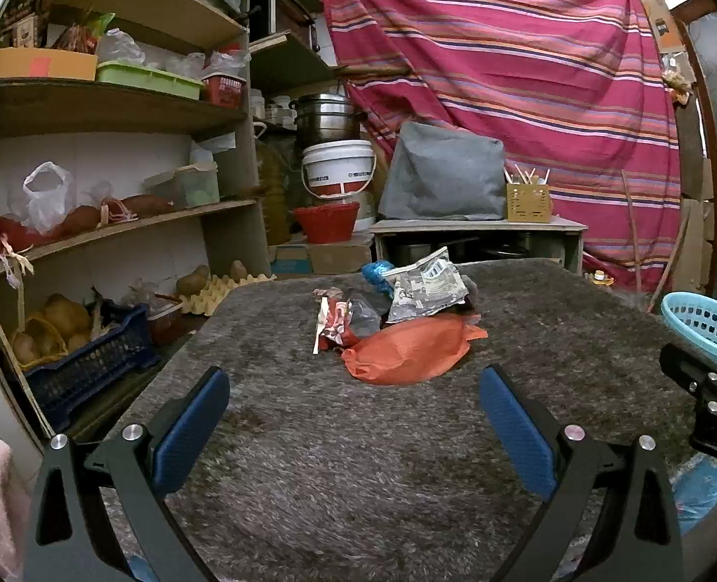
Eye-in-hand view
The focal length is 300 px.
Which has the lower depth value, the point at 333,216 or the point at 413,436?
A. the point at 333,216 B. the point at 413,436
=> B
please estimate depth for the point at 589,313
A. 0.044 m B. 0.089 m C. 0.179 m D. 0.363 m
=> D
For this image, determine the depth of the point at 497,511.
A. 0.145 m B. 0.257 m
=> A
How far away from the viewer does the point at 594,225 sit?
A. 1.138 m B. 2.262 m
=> A
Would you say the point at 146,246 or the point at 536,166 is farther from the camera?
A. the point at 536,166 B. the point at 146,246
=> A
